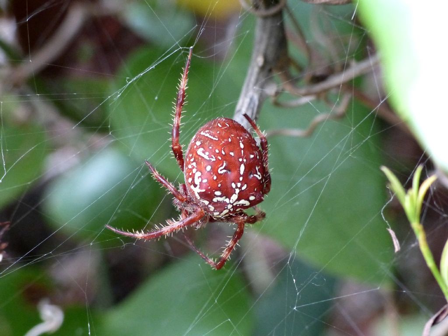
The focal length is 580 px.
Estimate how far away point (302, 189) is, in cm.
10.1
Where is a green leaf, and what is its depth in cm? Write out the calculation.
Position in the image: (328, 191)
Endpoints: (304, 107), (352, 275)
Apparent size = √((352 - 304)² + (275 - 107)²) = 175 px
Real size ≈ 3.1 cm
Depth = focal length × real size / apparent size = 580 × 3.1 / 175 = 10.3 cm
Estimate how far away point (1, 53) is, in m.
0.106
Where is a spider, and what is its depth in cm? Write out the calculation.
Position in the image: (213, 178)
Endpoints: (192, 49), (201, 255)
Apparent size = √((201 - 192)² + (255 - 49)²) = 206 px
Real size ≈ 3.0 cm
Depth = focal length × real size / apparent size = 580 × 3.0 / 206 = 8.4 cm
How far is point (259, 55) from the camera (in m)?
0.082
